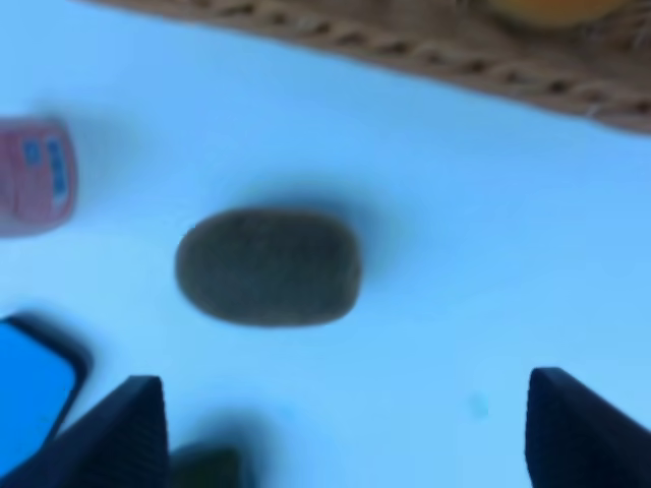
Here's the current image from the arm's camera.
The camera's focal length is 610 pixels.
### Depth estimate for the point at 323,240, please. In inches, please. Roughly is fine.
Roughly 10 inches.

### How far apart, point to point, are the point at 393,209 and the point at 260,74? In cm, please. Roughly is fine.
Roughly 9 centimeters.

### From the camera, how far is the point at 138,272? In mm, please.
Roughly 300 millimeters.

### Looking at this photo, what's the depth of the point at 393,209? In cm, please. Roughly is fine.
Roughly 29 centimeters.

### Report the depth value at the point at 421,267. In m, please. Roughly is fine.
Roughly 0.29 meters.

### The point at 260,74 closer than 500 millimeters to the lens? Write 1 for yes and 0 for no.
1

